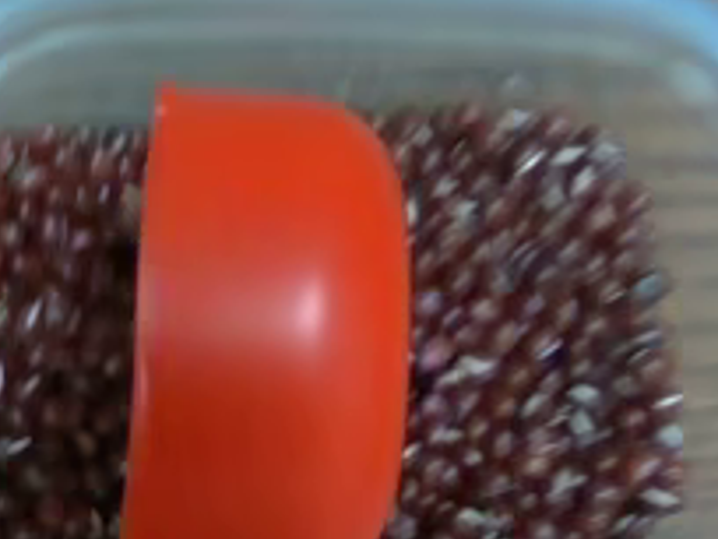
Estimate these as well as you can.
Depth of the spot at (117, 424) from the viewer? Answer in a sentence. The camera is 0.193 metres from the spot at (117, 424).
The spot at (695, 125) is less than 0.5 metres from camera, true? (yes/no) Yes
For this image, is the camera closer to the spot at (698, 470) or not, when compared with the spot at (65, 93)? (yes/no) No
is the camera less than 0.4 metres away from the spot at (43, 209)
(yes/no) Yes
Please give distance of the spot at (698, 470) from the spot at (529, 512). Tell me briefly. Best guess: 0.031 metres.
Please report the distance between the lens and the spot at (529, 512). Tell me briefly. Roughly 0.214 metres from the viewpoint.
